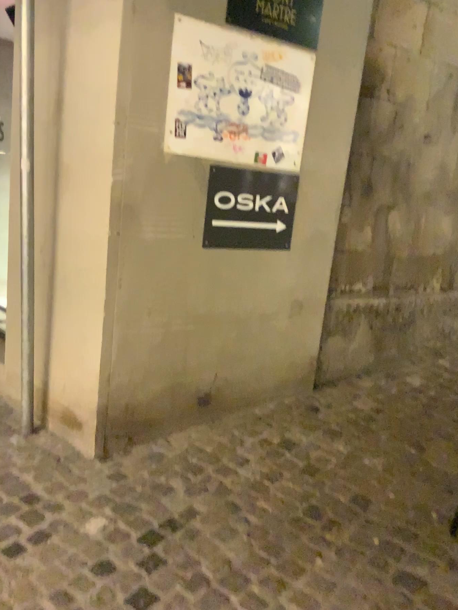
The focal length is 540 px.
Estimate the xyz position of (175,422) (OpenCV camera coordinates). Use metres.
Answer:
(-0.28, 0.61, 2.81)

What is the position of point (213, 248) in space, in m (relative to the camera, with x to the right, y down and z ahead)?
(-0.08, -0.28, 2.67)

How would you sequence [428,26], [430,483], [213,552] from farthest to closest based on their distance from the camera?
[428,26] → [430,483] → [213,552]

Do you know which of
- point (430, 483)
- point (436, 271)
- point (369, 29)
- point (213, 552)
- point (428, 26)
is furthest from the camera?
point (436, 271)

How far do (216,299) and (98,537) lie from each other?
1.24 meters

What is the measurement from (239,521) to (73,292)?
1283 millimetres

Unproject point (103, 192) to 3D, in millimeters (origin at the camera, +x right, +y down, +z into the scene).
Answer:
(-554, -499, 2382)

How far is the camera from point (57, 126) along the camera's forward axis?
105 inches

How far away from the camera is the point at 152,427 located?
2.75 m

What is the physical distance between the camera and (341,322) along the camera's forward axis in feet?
11.3

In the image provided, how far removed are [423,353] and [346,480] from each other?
1768mm

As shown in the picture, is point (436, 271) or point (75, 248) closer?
point (75, 248)

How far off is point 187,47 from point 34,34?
0.67 metres

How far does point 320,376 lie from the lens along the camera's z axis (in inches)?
134

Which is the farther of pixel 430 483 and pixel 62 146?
pixel 62 146

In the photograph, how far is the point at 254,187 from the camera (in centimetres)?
271

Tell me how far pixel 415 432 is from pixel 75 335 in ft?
6.03

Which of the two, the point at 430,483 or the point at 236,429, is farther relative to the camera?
the point at 236,429

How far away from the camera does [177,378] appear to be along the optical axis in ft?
9.03

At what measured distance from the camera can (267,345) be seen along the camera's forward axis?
3023 millimetres

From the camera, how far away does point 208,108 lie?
2.47 m

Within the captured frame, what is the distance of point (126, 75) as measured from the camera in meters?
2.22

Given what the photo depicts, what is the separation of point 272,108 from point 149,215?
33.0 inches
